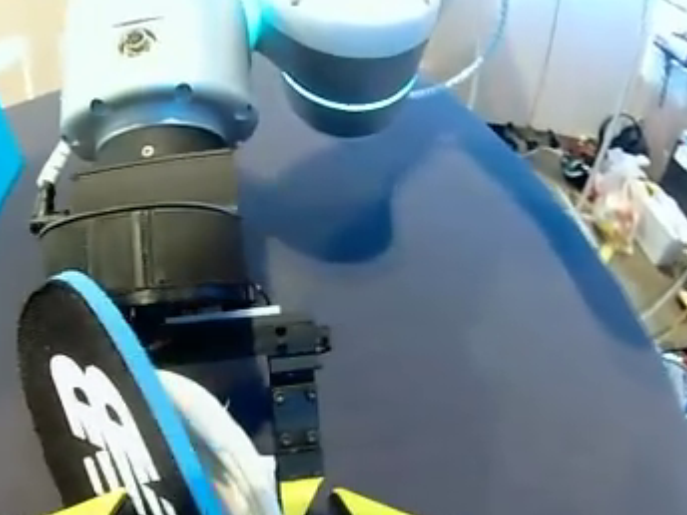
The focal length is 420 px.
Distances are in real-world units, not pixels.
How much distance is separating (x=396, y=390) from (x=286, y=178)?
0.795 ft

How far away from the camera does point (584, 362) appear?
11.68 inches

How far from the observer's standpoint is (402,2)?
18.8 centimetres

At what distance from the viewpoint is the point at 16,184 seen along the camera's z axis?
0.404m

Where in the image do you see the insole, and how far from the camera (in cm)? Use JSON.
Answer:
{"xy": [122, 446], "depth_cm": 8.8}

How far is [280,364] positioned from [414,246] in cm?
21.9

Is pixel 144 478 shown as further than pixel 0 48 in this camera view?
No

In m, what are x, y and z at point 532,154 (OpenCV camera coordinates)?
(1.131, -0.629, 2.273)

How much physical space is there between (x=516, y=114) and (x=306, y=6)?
243.6 cm

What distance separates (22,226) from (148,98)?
31.8cm

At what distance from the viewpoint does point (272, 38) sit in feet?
0.706

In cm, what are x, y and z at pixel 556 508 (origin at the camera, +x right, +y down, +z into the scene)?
(14.9, 14.5, 21.2)

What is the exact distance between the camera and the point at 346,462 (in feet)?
0.734

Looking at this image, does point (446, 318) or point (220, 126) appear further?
point (446, 318)

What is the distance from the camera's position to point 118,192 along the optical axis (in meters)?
0.146

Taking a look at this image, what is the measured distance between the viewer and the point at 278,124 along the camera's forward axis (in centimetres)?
50.4

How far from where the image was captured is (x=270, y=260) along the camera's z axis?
33.3cm

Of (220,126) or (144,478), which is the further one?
(220,126)
